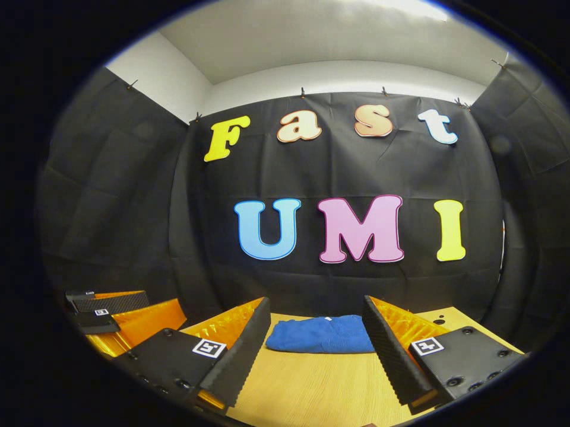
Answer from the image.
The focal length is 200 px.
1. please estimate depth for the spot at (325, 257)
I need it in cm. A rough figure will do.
80
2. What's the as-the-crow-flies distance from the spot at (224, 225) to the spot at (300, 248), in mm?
429
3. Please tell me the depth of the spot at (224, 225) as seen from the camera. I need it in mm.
982
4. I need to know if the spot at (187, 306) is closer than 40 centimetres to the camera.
No.
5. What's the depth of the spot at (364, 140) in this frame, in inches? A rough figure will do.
34
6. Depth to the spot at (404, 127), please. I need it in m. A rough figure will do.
0.81
